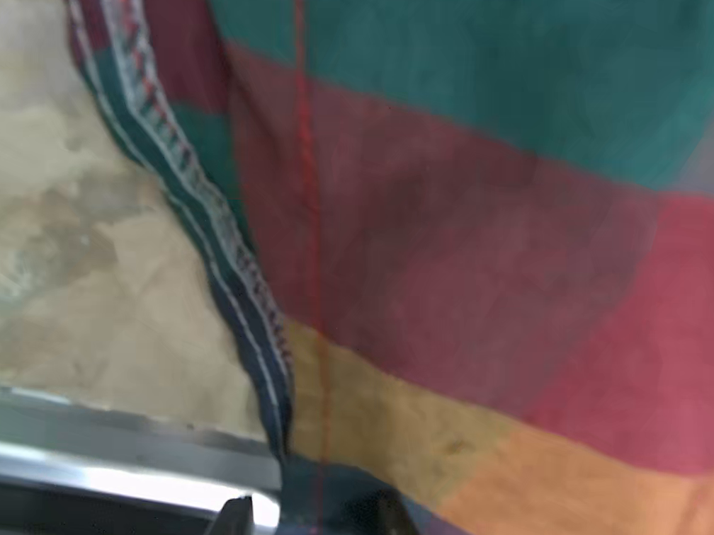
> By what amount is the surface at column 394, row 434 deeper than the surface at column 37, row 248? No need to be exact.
That's about 2 cm.
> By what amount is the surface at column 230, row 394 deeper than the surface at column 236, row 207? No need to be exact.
That's about 2 cm.
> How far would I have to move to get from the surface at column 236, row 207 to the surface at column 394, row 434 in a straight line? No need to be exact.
5 cm or so.
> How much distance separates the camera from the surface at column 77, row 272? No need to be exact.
The camera is 7 cm from the surface at column 77, row 272.
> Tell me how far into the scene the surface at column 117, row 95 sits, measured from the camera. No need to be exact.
6 cm from the camera.
